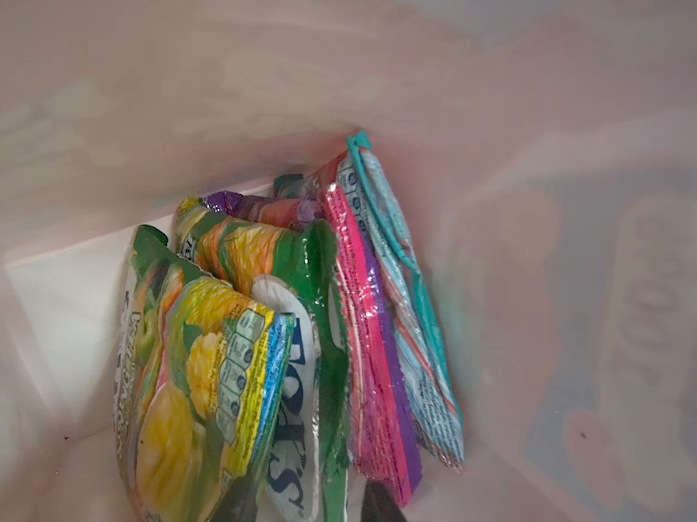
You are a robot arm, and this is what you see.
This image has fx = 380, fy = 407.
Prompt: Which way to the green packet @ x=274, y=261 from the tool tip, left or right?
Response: left

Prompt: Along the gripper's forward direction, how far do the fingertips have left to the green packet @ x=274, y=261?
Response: 6.1 centimetres

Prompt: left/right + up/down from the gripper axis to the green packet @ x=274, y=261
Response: left by 1.3 centimetres and up by 2.9 centimetres

